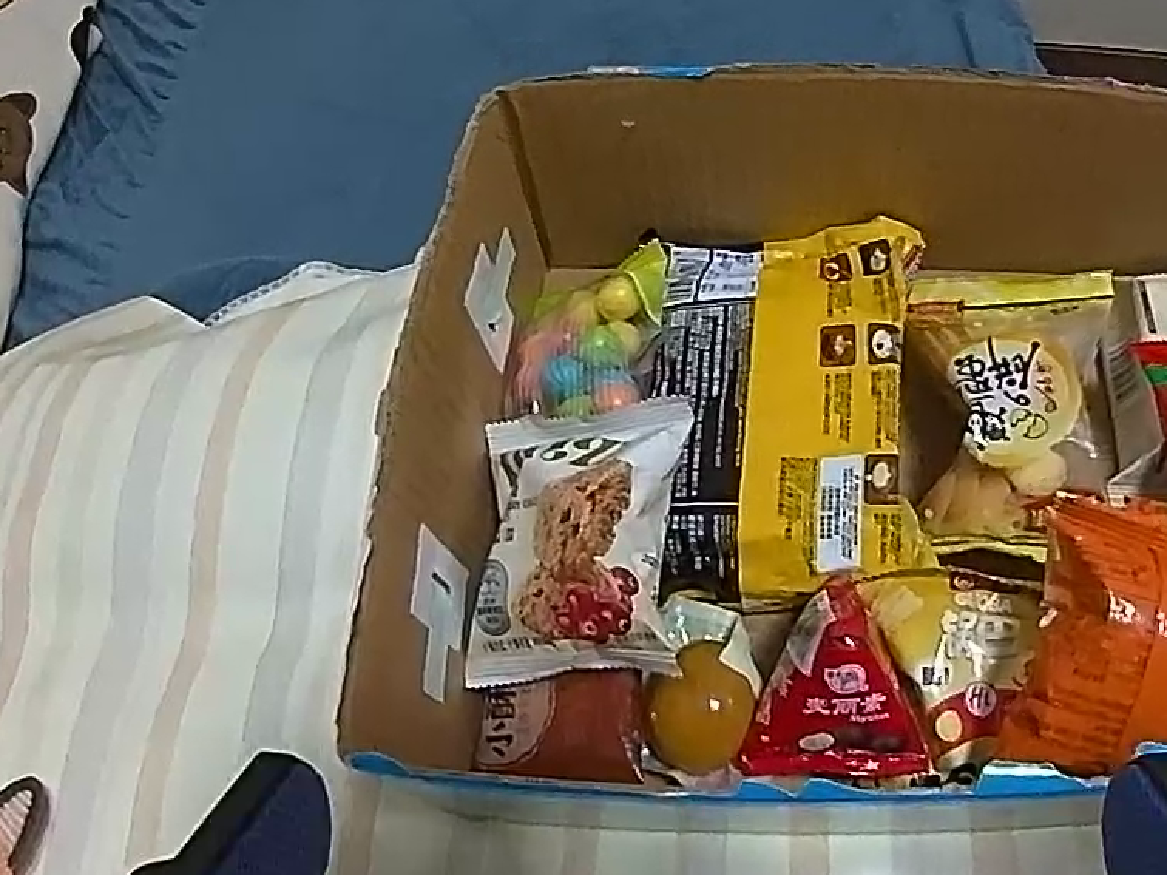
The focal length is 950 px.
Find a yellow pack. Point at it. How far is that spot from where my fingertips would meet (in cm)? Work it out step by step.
Where the fingertips would meet: at (705, 723), depth ~ 13.1 cm
Yellow pack: at (831, 392), depth ~ 30.9 cm
Forward = object depth - fingertip depth = 30.9 - 13.1 = 17.8 cm
Right of the fingertips ~ 4.1 cm
Down from the fingertips ~ -6.2 cm
Straight-line distance = sqrt(forward**2 + right**2 + down**2) = sqrt(17.8**2 + 4.1**2 + (-6.2)**2) = 19.3 cm
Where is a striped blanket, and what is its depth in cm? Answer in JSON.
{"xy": [121, 547], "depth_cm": 33.0}
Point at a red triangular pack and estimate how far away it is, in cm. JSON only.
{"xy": [838, 701], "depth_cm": 25.5}
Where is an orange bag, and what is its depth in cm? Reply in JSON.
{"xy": [1139, 655], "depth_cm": 23.5}
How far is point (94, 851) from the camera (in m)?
0.28
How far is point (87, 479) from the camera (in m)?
0.34
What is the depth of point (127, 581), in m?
0.33
